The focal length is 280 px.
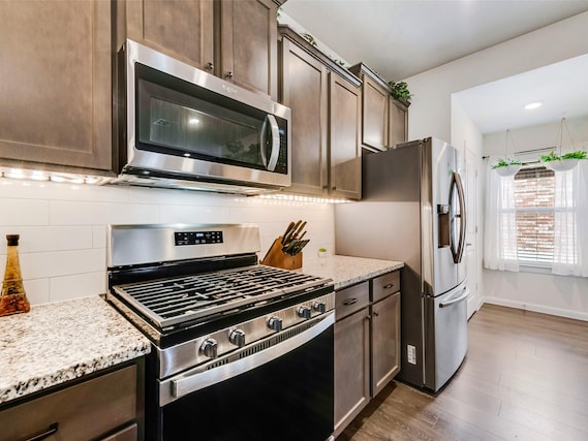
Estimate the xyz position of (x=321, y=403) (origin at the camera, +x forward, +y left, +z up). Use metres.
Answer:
(1.29, -0.13, -0.84)

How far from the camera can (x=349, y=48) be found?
2694 mm

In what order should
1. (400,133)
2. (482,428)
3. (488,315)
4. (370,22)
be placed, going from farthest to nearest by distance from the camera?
(488,315) → (400,133) → (370,22) → (482,428)

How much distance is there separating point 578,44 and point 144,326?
3549 millimetres

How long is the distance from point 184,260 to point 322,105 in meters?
1.39

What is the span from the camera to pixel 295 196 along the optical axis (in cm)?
204

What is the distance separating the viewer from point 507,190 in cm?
409

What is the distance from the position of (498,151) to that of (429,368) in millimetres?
3688

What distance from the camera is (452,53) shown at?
277cm

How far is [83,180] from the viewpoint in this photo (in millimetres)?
1161

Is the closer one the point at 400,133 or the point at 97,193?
the point at 97,193

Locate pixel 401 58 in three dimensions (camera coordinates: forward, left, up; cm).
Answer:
(285, -110, 166)

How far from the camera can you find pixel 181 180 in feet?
4.10

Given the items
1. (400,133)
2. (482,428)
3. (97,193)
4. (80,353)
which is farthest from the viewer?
(400,133)

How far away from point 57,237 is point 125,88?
2.18 feet

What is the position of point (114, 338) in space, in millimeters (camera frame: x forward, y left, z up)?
(794, 507, -333)

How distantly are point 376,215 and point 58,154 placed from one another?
198 cm

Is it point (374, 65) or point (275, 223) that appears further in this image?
point (374, 65)

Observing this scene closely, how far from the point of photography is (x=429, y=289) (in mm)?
1986

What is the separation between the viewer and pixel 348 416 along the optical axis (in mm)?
1569

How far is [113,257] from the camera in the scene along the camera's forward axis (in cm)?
120

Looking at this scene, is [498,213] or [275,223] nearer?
[275,223]

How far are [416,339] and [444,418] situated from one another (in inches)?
18.7
